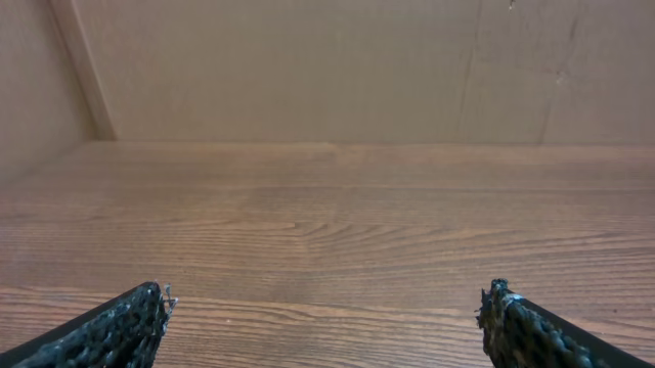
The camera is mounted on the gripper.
The plain brown wall located at (307, 61) and the spot at pixel (119, 246): distance, in centimeters? Number only.
Answer: 39.5
Please tell me the depth of the spot at pixel (334, 31) as seen from the camera. (Unit: centimeters) Number only.
Answer: 53.9
hey which is further back, the spot at pixel (119, 246) or the plain brown wall located at (307, 61)
Answer: plain brown wall located at (307, 61)
In this picture, how far from the camera is the spot at pixel (291, 281), in centimeters? Number only.
Answer: 32.9
